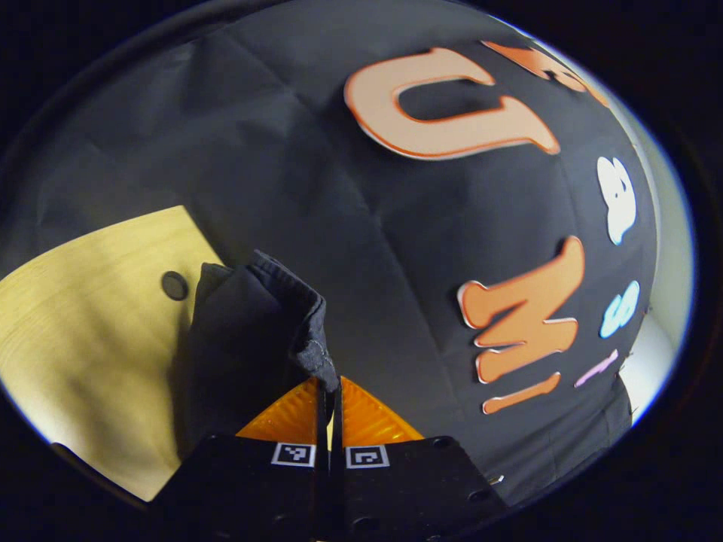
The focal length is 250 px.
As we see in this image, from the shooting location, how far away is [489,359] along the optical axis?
464 mm

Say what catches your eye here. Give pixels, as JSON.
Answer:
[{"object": "dark jeans", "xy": [249, 332]}, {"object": "wooden table", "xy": [76, 339]}]

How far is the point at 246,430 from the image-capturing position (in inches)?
2.74

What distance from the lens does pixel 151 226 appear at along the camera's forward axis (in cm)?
32.6

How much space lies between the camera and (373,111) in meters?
0.314

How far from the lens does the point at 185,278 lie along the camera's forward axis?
0.380 metres

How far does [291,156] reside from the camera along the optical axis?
1.284 feet

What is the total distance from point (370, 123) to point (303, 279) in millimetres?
370

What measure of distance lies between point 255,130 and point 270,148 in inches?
2.37

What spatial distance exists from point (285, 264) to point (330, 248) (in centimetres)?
11.3

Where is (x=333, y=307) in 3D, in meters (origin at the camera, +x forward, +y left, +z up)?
(0.521, 0.061, -0.091)

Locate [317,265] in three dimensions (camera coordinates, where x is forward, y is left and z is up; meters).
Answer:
(0.481, 0.089, 0.013)

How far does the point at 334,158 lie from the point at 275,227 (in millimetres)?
197

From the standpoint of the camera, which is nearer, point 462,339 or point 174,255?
point 174,255

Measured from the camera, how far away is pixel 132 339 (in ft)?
0.689

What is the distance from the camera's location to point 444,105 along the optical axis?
288 mm
